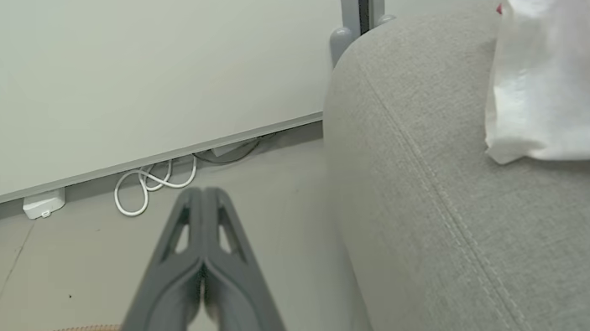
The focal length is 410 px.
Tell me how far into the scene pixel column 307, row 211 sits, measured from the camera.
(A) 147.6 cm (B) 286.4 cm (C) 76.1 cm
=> C
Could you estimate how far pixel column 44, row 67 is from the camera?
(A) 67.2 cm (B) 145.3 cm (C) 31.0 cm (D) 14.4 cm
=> A
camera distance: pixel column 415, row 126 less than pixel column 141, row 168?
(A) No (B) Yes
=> B
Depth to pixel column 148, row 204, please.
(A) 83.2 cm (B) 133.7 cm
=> A
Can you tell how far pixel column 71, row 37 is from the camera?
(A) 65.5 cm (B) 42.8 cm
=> A
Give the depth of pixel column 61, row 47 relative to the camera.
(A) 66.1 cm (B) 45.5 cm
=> A
